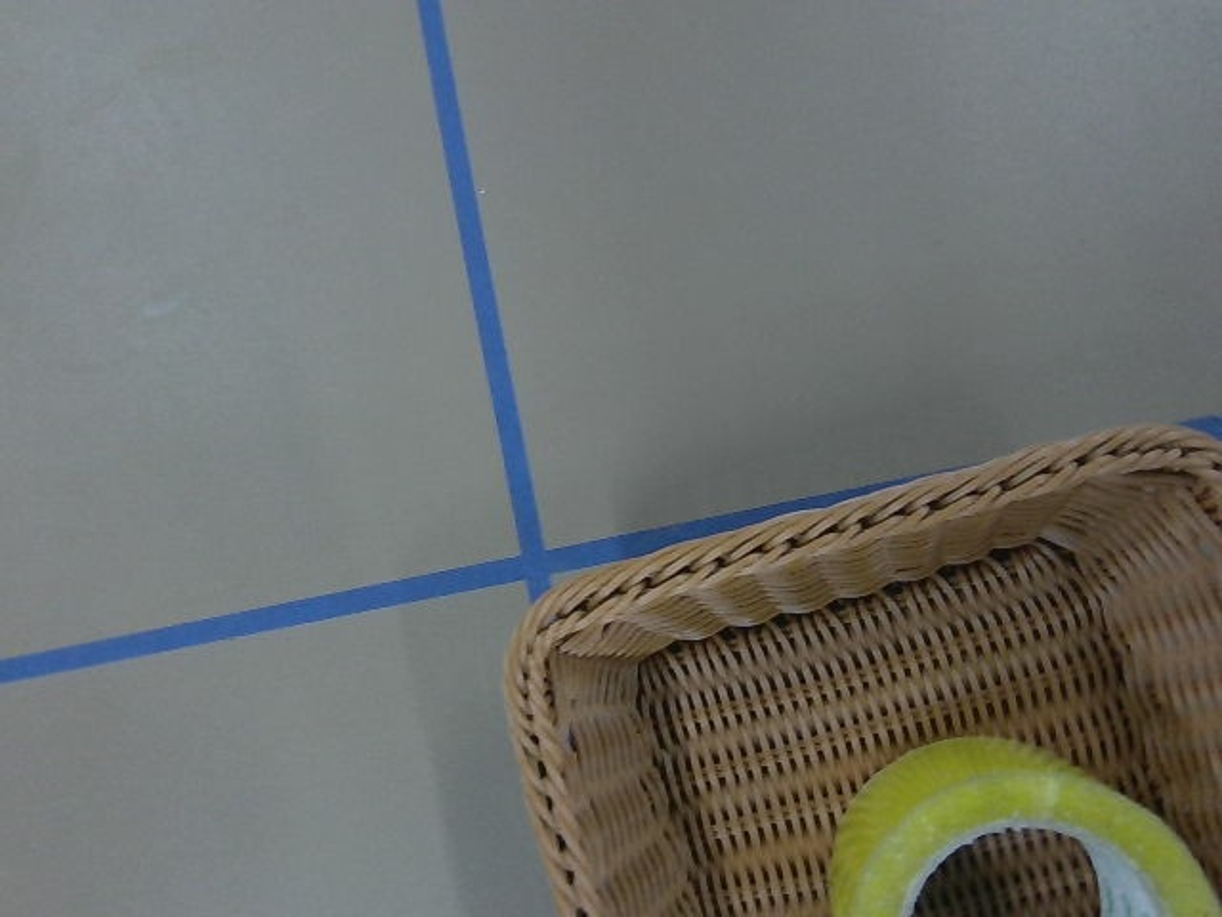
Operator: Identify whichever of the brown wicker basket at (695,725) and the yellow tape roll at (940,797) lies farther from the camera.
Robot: the brown wicker basket
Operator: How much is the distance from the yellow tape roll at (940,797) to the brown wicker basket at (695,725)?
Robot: 9.4 cm
